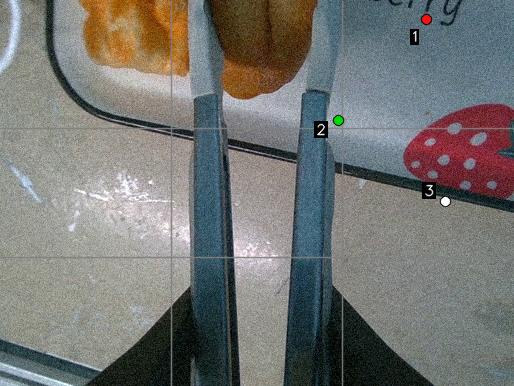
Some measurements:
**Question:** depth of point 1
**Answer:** 179mm

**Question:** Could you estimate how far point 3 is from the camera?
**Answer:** 210mm

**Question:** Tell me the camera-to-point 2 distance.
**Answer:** 198mm

